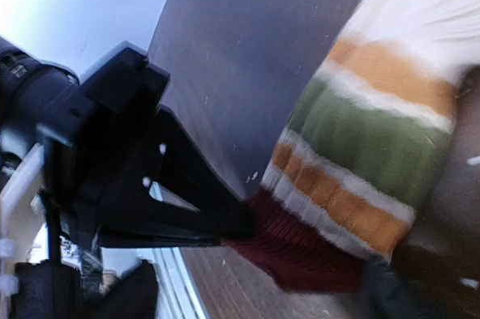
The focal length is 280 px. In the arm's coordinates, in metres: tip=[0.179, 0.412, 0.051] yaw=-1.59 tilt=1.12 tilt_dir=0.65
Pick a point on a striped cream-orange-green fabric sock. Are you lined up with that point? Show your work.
Striped cream-orange-green fabric sock: pixel (374, 139)
Spot straight below the gripper: (316, 267)
Offset right in the picture ≈ 0.036 m
Offset up in the picture ≈ 0.049 m
Picture right, in the arm's axes = (cos(yaw), sin(yaw)) = (cos(-1.59), sin(-1.59)) = (-0.019, -1.000)
Picture up, in the arm's axes = (-sin(yaw), cos(yaw)) = (1.000, -0.019)
Move = offset right × picture right + offset up × picture up = 0.036 × (-0.019, -1.000) + 0.049 × (1.000, -0.019) = (0.048, -0.037) m
Goal = tip + move = (0.179, 0.412) + (0.048, -0.037) = (0.227, 0.375) m
Length of the move = √(0.048² + (-0.037)²) = 0.061 m
Lined up (within 0.02 m)? 0.061 ≥ 0.02, so no
